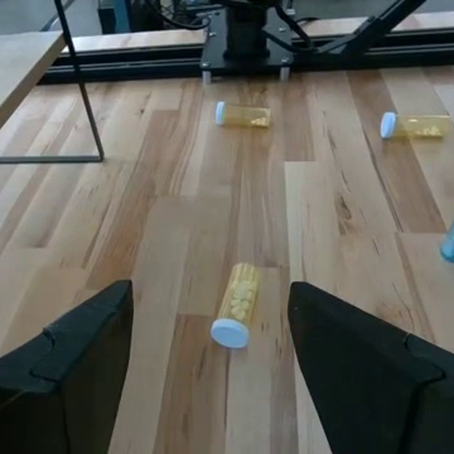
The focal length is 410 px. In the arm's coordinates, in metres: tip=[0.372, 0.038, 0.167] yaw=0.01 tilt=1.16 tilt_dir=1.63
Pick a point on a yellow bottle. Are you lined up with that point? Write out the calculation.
Yellow bottle: pixel (236, 303)
Where the gripper would land if it went straight down: below the picture
Error right in the picture ~ 0.009 m
Error up in the picture ~ 0.119 m
Picture right, in the arm's axes = (cos(yaw), sin(yaw)) = (cos(0.01), sin(0.01)) = (1.000, 0.010)
Picture up, in the arm's axes = (-sin(yaw), cos(yaw)) = (-0.010, 1.000)
Move = error right * picture right + error up * picture up = 0.009 * (1.000, 0.010) + 0.119 * (-0.010, 1.000) = (0.008, 0.119) m
New position = tip + move = (0.372, 0.038) + (0.008, 0.119) = (0.380, 0.157) m
Length of the move = sqrt(0.008**2 + 0.119**2) = 0.119 m
Lined up (within 0.02 m)? 0.119 >= 0.02, so no
